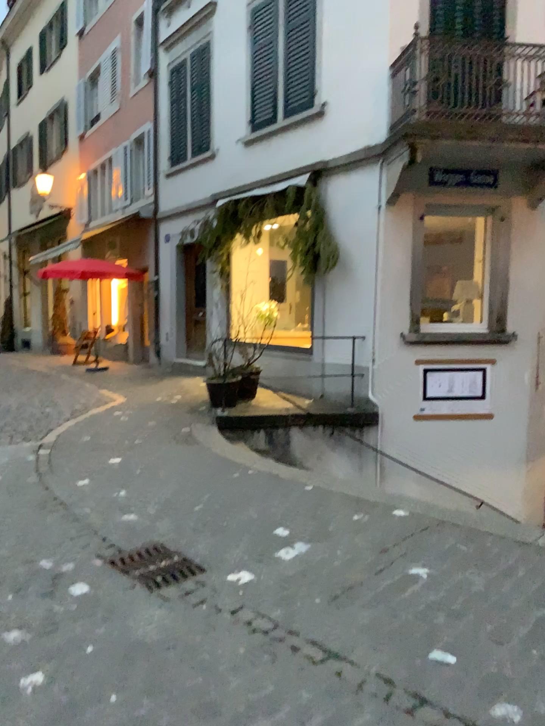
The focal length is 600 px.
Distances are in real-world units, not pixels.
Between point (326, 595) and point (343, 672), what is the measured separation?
59cm

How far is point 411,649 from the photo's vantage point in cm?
246

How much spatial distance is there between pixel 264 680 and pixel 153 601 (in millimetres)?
817

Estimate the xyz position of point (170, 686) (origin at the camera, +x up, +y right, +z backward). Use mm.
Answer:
(-1229, -374, -2227)

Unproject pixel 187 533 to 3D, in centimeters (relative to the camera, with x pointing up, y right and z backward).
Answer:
(-110, -52, -371)

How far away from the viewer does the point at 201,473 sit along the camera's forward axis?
475cm

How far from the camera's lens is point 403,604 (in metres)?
2.81

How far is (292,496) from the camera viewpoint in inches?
168

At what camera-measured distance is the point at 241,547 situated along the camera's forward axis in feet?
11.5

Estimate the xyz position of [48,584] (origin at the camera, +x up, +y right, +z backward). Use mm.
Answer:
(-1152, -1120, -3018)

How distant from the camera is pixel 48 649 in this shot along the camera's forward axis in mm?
2438

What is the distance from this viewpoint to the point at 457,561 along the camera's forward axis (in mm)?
3221

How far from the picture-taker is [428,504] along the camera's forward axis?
4078mm

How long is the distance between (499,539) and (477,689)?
1.41 meters

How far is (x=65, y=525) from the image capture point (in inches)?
150
